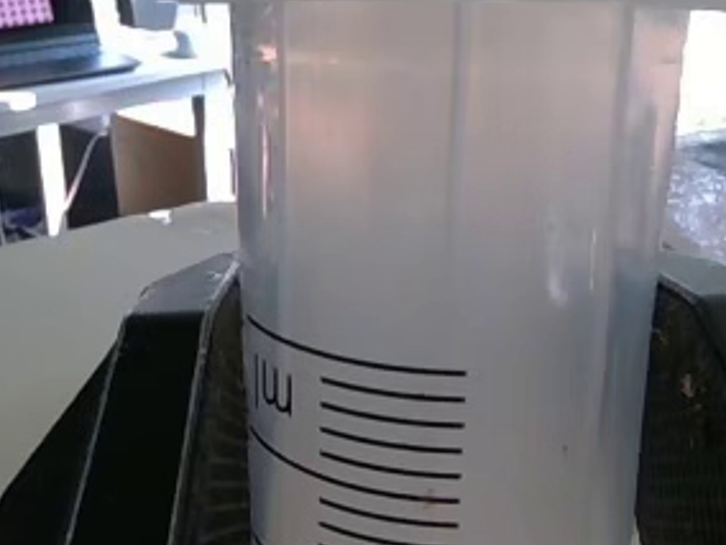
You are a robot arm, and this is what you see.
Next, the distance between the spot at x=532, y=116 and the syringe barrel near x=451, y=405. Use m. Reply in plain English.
I get 0.023 meters.
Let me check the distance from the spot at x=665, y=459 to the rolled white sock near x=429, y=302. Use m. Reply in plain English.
I can't answer that: there isn't a rolled white sock in the photo.
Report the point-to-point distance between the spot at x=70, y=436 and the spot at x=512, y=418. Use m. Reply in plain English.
It's about 0.034 meters.
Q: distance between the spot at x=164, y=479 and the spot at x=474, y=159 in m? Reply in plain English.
Estimated: 0.032 meters.
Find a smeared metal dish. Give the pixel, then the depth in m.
I can't see the smeared metal dish here.
